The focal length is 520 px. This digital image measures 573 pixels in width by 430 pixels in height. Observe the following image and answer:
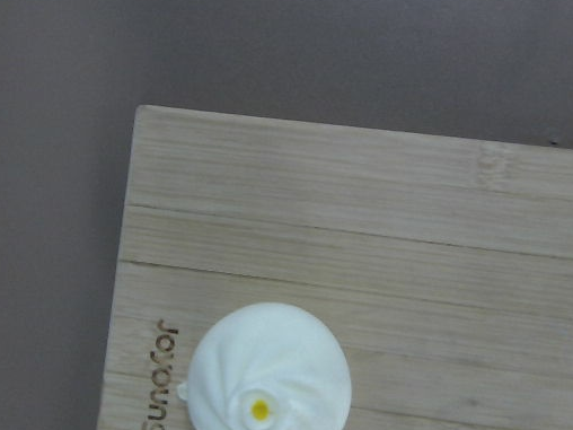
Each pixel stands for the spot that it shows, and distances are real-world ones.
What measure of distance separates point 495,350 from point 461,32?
0.428 feet

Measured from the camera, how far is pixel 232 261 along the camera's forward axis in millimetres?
212

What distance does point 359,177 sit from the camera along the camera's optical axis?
20.8cm

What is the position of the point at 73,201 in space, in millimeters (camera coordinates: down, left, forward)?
(-6, 93, 230)

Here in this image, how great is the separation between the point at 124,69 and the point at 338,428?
0.171 meters

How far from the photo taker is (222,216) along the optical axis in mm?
212

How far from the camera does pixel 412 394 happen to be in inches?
8.16

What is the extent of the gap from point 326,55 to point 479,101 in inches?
2.64

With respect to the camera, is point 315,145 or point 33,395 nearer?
point 315,145

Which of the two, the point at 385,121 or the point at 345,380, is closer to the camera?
the point at 345,380

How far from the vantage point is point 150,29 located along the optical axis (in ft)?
0.745

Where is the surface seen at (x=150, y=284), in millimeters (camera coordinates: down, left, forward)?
(28, 55, 215)

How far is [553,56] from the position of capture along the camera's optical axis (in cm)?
21.2

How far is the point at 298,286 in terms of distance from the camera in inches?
8.28

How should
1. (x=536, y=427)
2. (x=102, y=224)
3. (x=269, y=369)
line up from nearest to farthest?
(x=269, y=369) < (x=536, y=427) < (x=102, y=224)

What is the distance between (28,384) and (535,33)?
10.38 inches

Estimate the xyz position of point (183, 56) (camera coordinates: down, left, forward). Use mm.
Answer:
(-69, 45, 226)

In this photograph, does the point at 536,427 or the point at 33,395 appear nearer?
the point at 536,427

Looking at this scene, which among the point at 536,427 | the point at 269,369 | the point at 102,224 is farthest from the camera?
the point at 102,224

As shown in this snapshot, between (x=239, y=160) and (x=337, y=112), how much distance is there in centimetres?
4.7

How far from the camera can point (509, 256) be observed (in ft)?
0.666

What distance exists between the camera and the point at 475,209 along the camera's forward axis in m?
0.204

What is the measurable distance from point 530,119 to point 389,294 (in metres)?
0.094
